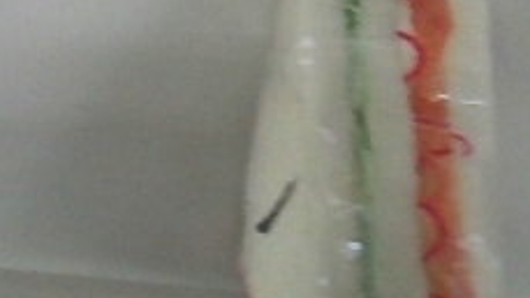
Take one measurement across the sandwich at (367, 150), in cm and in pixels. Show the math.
True span ≈ 6.3 cm
Edges: (248, 160), (495, 141)
Span in pixels = sqrt((495 - 248)^2 + (160 - 141)^2) = 248 px
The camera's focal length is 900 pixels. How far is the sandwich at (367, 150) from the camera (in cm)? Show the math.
Depth = focal length * true span / span in pixels = 900 * 6.3 / 248 = 22.9 cm
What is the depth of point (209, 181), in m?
0.304
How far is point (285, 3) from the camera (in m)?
0.246
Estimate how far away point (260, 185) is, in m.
0.236
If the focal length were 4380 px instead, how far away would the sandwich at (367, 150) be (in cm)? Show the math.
Depth = focal length * true span / span in pixels = 4380 * 6.3 / 248 = 111.3 cm
